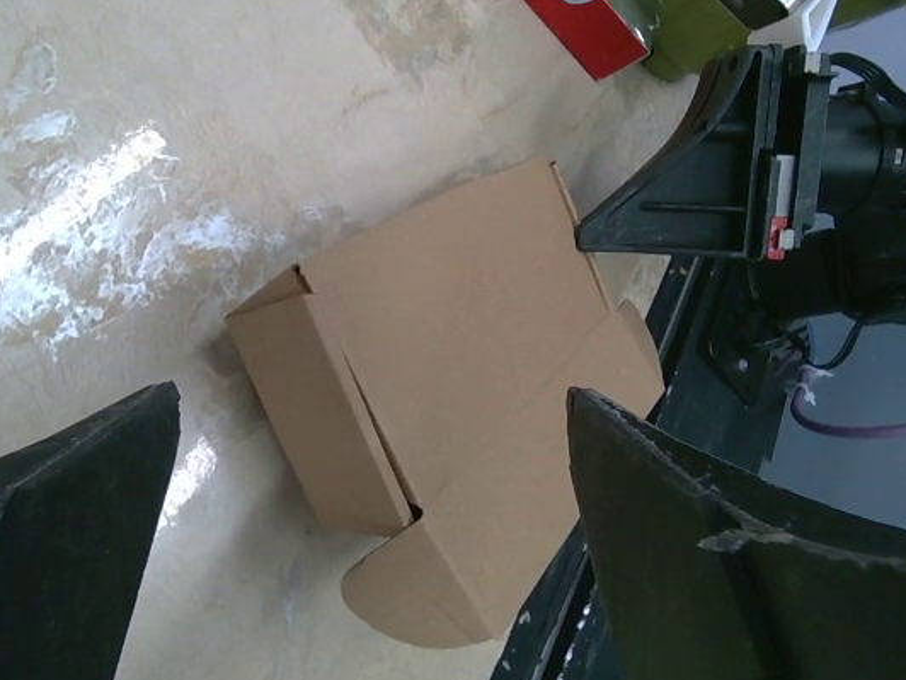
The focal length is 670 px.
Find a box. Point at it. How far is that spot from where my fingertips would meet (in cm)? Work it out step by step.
Where the fingertips would meet: at (369, 398), depth ≈ 14.8 cm
Box: at (416, 355), depth ≈ 24.0 cm
Forward = object depth − fingertip depth = 24.0 − 14.8 = 9.2 cm
Right of the fingertips ≈ 1.2 cm
Down from the fingertips ≈ 0.0 cm
Distance = √(forward² + right² + down²) = √(9.2² + 1.2² + 0.0²) = 9.3 cm
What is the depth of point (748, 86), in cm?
30.9
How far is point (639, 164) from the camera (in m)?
0.477
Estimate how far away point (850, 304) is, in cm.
44.4
